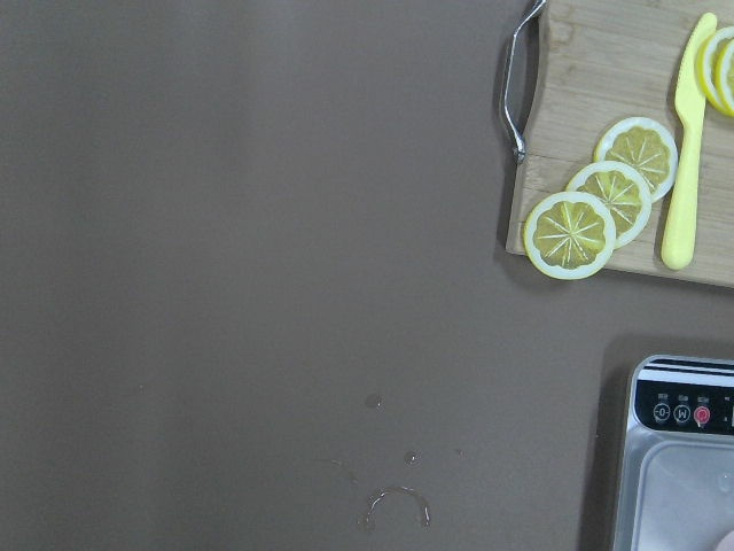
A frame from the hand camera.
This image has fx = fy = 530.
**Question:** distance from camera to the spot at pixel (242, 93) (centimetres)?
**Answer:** ~34.7 centimetres

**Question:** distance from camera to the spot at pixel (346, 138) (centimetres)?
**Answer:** ~35.4 centimetres

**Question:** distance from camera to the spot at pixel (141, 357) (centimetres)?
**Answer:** ~34.4 centimetres

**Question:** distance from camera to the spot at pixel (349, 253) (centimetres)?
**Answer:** ~35.6 centimetres

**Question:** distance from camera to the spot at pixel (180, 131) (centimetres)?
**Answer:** ~34.4 centimetres

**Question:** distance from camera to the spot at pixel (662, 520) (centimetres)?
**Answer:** ~34.1 centimetres

